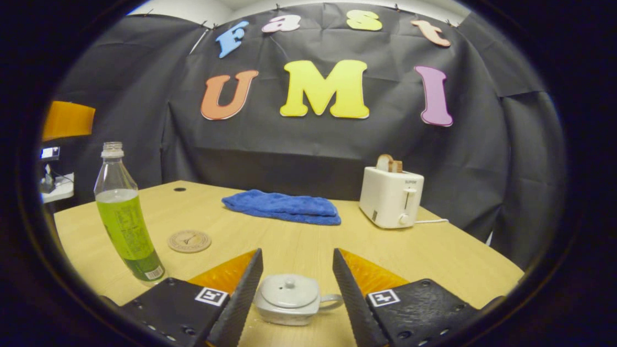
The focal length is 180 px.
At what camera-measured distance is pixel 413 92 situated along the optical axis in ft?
1.785

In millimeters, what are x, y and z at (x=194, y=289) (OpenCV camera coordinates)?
(-62, 73, 59)

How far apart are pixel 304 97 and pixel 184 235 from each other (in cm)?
68.4

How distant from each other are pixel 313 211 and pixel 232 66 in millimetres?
930

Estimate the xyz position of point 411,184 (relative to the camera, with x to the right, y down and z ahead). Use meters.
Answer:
(0.265, 0.032, 0.393)

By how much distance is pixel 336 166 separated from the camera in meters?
0.662

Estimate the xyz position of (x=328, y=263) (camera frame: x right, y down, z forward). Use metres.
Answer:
(0.036, 0.181, 0.272)

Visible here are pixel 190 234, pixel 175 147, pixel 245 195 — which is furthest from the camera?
pixel 175 147

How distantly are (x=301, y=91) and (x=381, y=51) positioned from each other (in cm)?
46.1

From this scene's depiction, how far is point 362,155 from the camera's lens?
0.639 metres

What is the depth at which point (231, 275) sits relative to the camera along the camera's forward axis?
0.306ft

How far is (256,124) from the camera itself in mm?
704

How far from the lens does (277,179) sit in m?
0.706

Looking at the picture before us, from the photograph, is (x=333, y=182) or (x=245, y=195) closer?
(x=245, y=195)

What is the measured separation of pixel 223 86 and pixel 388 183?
90.3 centimetres

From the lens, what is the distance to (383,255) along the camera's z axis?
0.295 m

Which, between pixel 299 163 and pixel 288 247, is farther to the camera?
pixel 299 163

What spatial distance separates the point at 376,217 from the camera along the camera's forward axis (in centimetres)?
44.5

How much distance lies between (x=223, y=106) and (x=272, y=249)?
2.532 feet

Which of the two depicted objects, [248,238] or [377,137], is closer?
[248,238]

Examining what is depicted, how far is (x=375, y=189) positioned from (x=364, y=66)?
0.591m

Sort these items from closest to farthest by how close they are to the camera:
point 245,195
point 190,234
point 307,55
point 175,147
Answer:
1. point 190,234
2. point 245,195
3. point 307,55
4. point 175,147

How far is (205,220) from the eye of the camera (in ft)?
1.250
